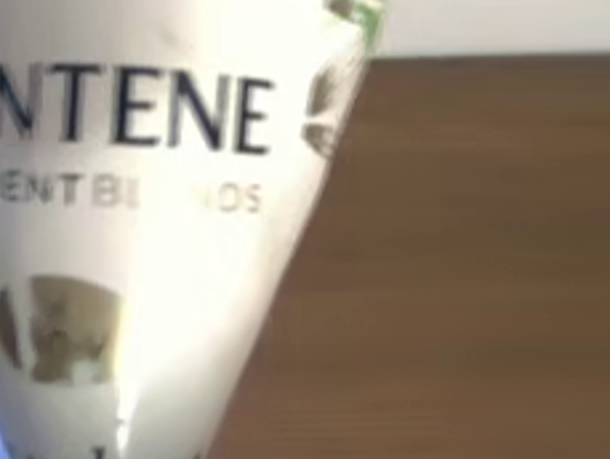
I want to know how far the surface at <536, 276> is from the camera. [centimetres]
32.0 centimetres
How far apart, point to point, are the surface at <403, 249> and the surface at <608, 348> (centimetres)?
7.1 centimetres
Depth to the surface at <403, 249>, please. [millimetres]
315 millimetres
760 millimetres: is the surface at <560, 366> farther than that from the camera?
no
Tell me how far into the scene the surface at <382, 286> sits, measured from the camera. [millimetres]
309 millimetres
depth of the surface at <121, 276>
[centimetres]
6.2 centimetres
